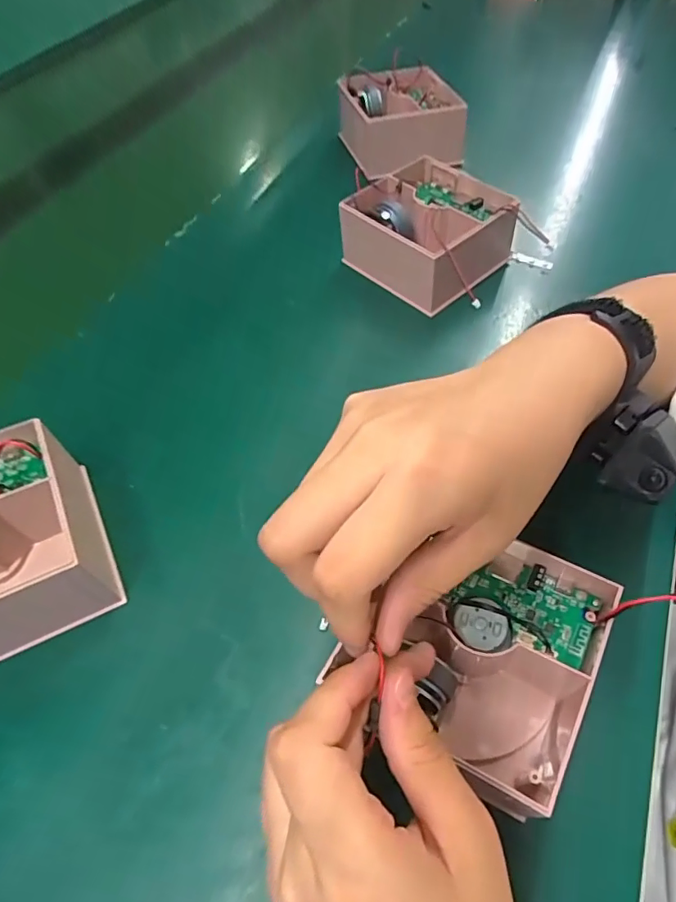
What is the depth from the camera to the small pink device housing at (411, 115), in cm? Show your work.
Edge pixels: (339, 122), (467, 122)
Real size parallel to the image plane ≈ 12.8 cm
Apparent size = 467 - 339 = 128 px
Focal length ≈ 510 px
Distance = focal length × real size / apparent size = 510 × 12.8 / 128 = 51.0 cm
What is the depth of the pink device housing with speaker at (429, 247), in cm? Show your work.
Edge pixels: (360, 188), (495, 273)
Real size parallel to the image plane ≈ 12.7 cm
Apparent size = √((495 - 360)² + (273 - 188)²) = 160 px
Distance = focal length × real size / apparent size = 510 × 12.7 / 160 = 40.5 cm
